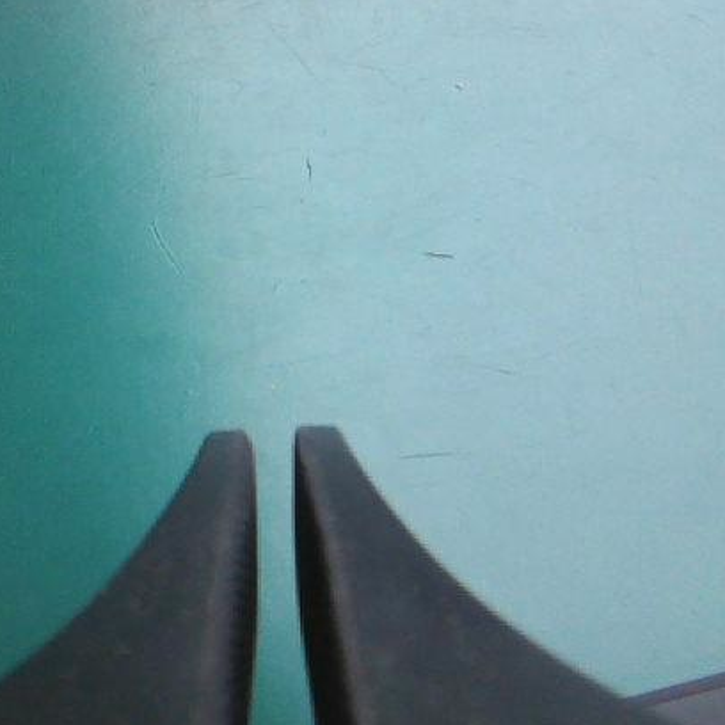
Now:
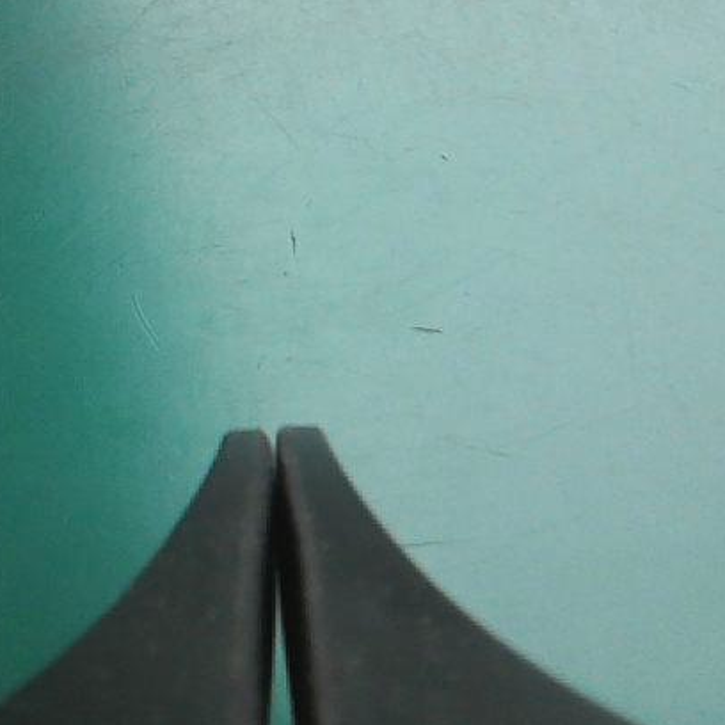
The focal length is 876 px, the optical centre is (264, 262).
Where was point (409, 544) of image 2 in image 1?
[418, 456]
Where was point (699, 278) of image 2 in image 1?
[706, 206]
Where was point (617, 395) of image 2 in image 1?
[622, 318]
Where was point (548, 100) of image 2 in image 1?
[563, 30]
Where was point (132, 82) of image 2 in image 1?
[149, 10]
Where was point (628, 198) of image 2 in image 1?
[639, 128]
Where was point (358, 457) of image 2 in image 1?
[369, 375]
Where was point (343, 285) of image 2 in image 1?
[357, 211]
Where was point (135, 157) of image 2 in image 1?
[153, 85]
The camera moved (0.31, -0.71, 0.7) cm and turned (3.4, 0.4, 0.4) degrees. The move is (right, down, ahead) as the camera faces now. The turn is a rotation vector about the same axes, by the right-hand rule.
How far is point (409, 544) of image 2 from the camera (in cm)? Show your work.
In image 1: (418, 456)
Lens distortion: small
Corrected for the turn = (418, 456) rotated by (-3.4, -0.4, -0.4) degrees = (416, 510)
Disparity in y = 510 − 544 = -34 px
Pixels from centre = 510 − 262 = 248 px
Depth = (focal length × move down − pixels from centre × move ahead) / disparity = (876 × (-0.71) − 248 × 0.7) / (-34) = (-621.96 − 173.6) / (-34) = -795.56 / (-34) = 23.4 cm
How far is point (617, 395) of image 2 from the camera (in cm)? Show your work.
In image 1: (622, 318)
Lens distortion: small
Corrected for the turn = (622, 318) rotated by (-3.4, -0.4, -0.4) degrees = (617, 368)
Disparity in y = 368 − 395 = -27 px
Pixels from centre = 368 − 262 = 106 px
Depth = (focal length × move down − pixels from centre × move ahead) / disparity = (876 × (-0.71) − 106 × 0.7) / (-27) = (-621.96 − 74.2) / (-27) = -696.16 / (-27) = 25.8 cm
